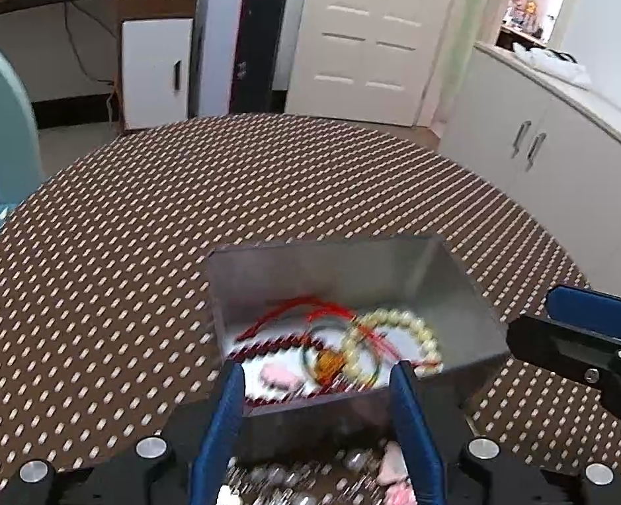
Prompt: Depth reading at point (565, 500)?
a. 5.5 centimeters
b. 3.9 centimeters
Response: a

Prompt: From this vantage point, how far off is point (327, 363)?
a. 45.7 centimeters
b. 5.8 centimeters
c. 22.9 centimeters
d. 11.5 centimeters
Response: c

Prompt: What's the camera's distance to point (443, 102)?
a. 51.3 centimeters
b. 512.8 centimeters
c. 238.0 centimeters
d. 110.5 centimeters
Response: c

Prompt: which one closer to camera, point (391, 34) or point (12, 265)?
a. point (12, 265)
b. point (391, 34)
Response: a

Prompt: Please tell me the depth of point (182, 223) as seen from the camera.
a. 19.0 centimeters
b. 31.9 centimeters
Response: b

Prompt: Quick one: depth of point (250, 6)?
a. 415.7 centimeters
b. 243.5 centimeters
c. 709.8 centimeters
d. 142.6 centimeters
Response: d

